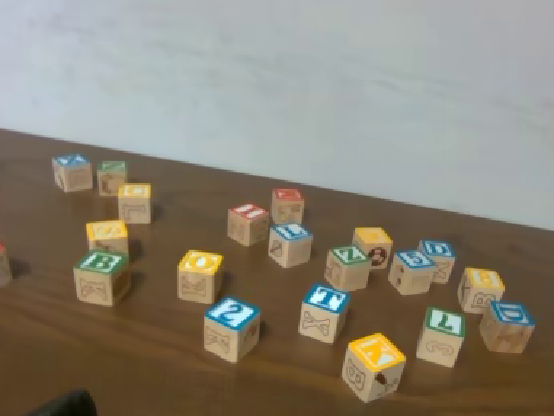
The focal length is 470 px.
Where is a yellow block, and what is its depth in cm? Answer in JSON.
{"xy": [199, 262], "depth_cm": 37.7}
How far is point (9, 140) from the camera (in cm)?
60.5
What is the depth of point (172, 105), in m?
0.590
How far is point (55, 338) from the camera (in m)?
0.328
